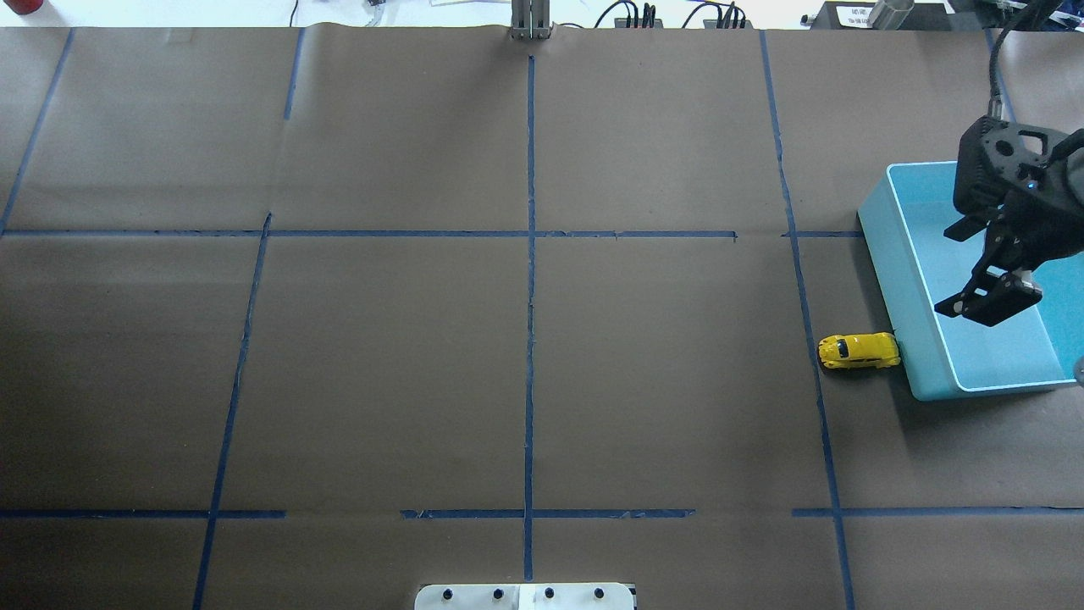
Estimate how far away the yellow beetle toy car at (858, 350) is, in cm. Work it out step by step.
True span ≈ 10.5 cm
Opposite edges: (818, 352), (898, 348)
Apparent span = √((898 - 818)² + (352 - 348)²) = 80 px
Focal length ≈ 590 px
Distance = focal length · true span / apparent span = 590 · 10.5 / 80 = 77.4 cm
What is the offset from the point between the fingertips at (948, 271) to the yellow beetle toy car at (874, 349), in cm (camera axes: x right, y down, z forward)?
2.3, 9.5, 18.1
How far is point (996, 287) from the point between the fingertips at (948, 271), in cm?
10.5
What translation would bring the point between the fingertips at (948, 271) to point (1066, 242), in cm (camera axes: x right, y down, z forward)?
-0.2, -1.5, -14.1
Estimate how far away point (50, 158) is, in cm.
93.3
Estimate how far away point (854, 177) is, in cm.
93.6
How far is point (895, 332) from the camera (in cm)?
83.4
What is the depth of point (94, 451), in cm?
77.6
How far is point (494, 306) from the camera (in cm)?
86.0
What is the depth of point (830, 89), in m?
0.996
